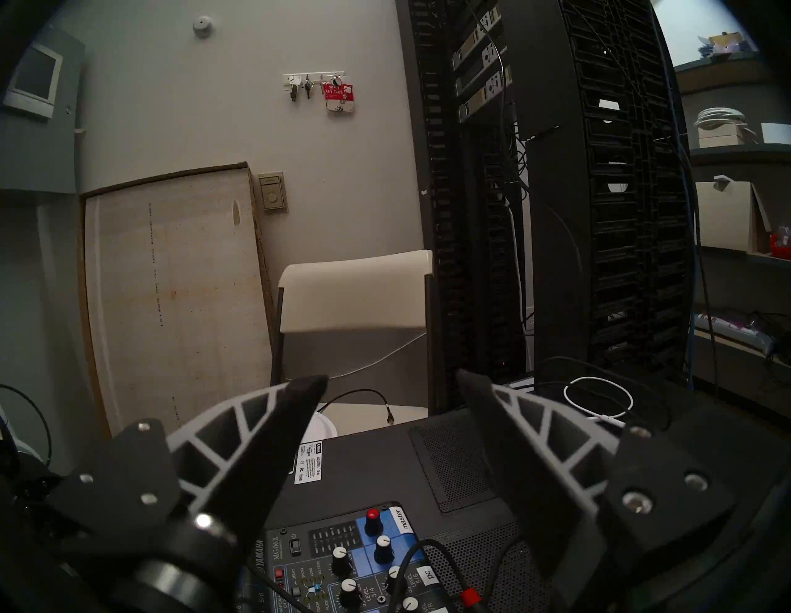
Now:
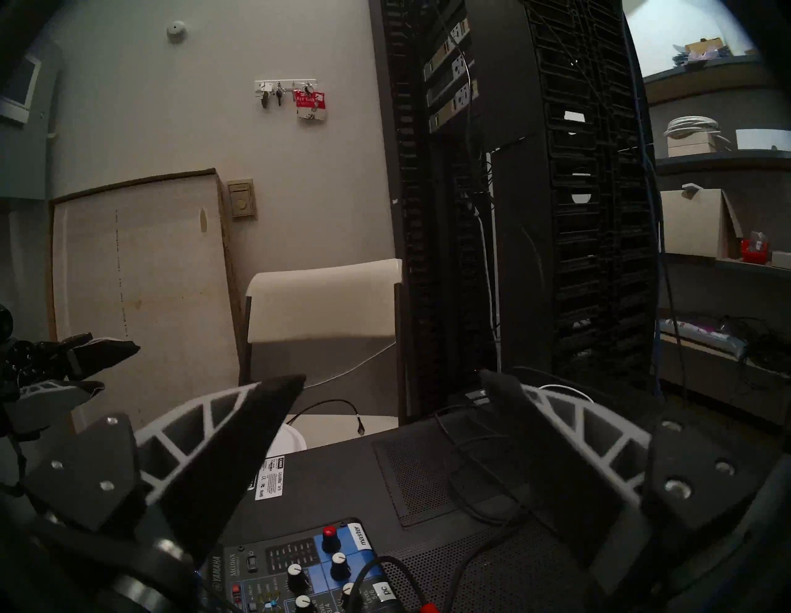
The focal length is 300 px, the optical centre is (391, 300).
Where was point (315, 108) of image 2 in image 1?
[344, 101]
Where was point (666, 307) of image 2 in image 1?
[701, 301]
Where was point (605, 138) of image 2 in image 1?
[641, 127]
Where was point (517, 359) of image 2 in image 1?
[552, 351]
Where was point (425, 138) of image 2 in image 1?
[454, 128]
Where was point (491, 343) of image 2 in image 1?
[520, 336]
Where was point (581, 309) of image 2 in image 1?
[618, 300]
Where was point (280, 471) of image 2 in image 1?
[318, 456]
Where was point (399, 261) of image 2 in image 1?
[430, 252]
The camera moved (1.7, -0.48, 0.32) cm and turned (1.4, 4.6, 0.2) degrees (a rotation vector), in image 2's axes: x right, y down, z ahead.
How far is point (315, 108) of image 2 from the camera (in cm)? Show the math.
Match in image 1: (344, 101)
Lens distortion: too large to triangulate
Estimated depth ≈ 100.8 cm
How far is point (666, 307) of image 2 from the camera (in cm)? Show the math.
Match in image 1: (701, 301)
Lens distortion: too large to triangulate
Estimated depth ≈ 120.3 cm
